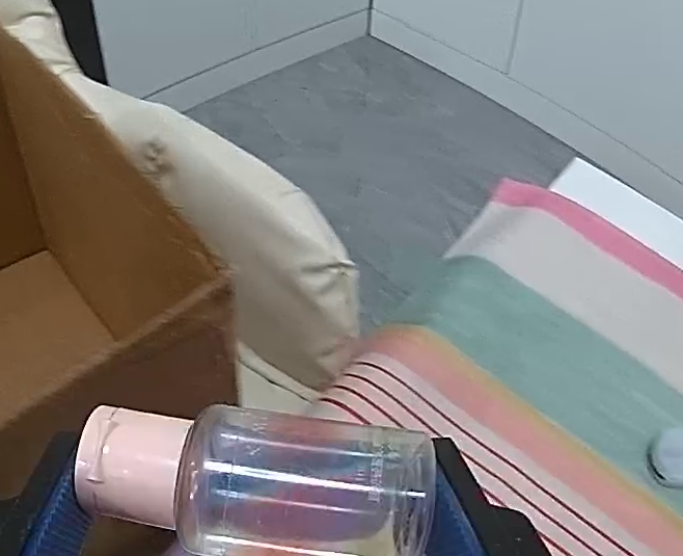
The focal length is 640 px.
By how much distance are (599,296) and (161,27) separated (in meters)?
1.028

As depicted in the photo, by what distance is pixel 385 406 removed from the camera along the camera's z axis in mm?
377

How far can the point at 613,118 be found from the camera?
1.222 meters

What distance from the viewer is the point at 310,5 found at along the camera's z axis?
1417 mm

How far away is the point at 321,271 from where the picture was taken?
15.29 inches

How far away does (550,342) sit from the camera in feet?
1.374

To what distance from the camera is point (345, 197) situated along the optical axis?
119.0 centimetres

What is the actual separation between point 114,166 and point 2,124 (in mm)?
179

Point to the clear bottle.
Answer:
[307,504]

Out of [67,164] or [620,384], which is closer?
[67,164]

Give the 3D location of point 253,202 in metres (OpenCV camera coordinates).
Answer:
(-0.054, -0.047, 0.395)

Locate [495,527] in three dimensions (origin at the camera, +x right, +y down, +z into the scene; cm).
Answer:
(2.4, 3.8, 9.1)

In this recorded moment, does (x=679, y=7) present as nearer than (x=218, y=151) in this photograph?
No

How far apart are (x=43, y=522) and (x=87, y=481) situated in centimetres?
1.4

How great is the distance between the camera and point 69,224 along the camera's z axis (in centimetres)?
39.8

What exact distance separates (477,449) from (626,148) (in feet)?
3.533

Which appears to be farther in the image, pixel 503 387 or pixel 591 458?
pixel 503 387

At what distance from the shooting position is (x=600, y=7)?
1.108m
